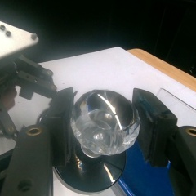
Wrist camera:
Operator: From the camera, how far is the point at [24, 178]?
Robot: Maybe 0.049 meters.
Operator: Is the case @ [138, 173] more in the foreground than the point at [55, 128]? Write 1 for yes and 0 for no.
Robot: 0
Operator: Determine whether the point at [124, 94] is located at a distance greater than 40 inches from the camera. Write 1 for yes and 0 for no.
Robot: 0
